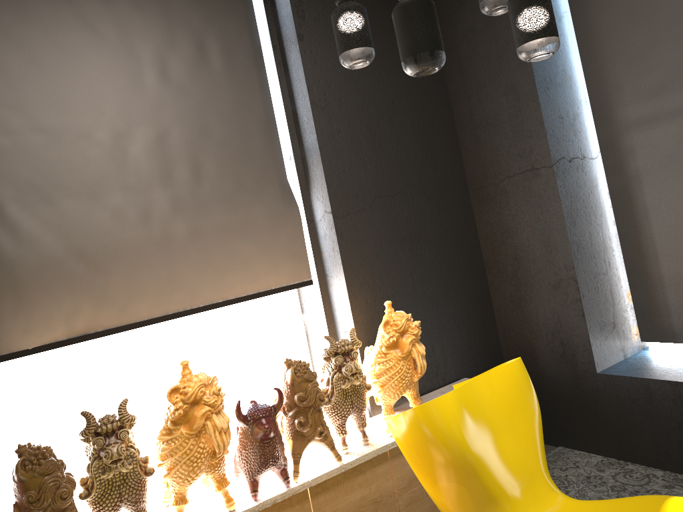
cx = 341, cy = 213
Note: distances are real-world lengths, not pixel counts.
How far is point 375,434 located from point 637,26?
265cm

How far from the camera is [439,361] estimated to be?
143 inches

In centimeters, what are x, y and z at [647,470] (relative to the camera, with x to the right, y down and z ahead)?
(163, 137, 314)

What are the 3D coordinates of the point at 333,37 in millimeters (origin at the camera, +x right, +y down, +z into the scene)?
(-46, -1053, 3524)

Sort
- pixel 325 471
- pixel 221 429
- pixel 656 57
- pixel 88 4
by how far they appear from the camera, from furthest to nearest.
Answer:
pixel 656 57
pixel 88 4
pixel 325 471
pixel 221 429

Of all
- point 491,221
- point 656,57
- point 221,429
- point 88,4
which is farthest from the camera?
point 491,221

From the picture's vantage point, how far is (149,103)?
309 cm

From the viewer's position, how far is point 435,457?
222 centimetres

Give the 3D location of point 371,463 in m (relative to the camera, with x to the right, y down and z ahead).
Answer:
(0.14, 1.19, 2.81)

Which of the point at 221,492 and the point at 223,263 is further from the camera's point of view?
the point at 223,263

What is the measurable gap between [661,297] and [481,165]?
51.3 inches

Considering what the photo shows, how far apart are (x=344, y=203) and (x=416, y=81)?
3.37 feet

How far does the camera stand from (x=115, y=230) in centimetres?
291

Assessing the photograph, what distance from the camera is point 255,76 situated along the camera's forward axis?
11.3ft

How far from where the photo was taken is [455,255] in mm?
3815

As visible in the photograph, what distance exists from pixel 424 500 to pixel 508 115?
2217mm

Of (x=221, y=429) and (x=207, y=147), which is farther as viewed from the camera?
(x=207, y=147)

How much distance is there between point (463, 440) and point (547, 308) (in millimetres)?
1623

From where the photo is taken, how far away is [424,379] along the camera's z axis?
3542mm

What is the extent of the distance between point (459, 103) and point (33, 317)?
2780mm

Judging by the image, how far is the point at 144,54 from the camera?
3112 millimetres

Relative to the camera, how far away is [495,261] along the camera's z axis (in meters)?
3.86

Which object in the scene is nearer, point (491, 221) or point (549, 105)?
point (549, 105)
